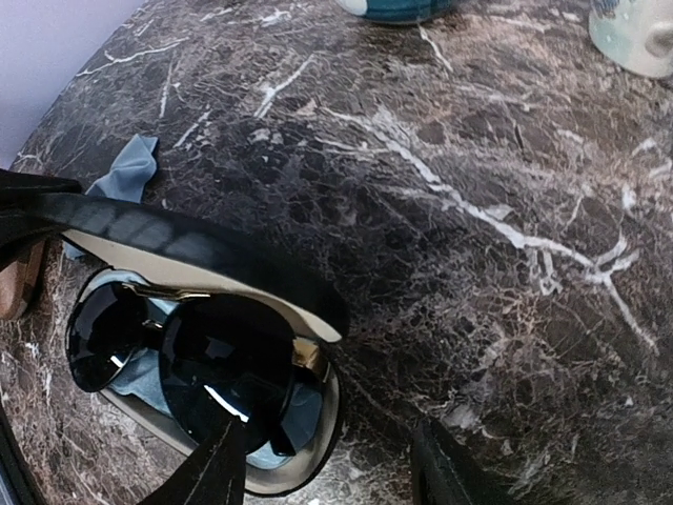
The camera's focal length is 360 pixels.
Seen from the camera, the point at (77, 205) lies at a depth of 9.7 cm.
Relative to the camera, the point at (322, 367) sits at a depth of 11.3 cm.
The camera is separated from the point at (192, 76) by 29.3 cm.
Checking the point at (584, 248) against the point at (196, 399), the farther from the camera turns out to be the point at (584, 248).
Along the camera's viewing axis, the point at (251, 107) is 24.4 cm out.
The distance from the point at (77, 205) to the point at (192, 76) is 25.1 cm.
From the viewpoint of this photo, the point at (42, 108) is 44.6 cm away.
